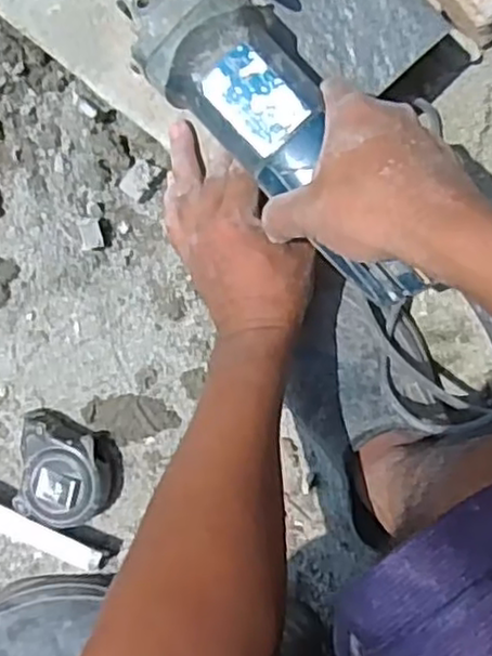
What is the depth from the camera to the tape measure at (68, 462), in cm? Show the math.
Edge pixels: (61, 412), (61, 531)
True size across the line of sight ≈ 9.4 cm
Size in pixels = 531 − 412 = 119 px
Focal length ≈ 740 px
Depth = focal length × true size / size in pixels = 740 × 9.4 / 119 = 58.5 cm
